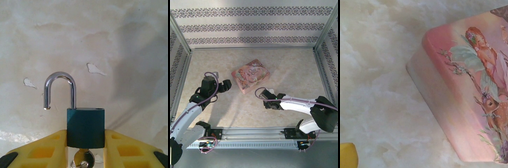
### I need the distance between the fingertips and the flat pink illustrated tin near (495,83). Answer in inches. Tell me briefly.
Approximately 6.5 in.

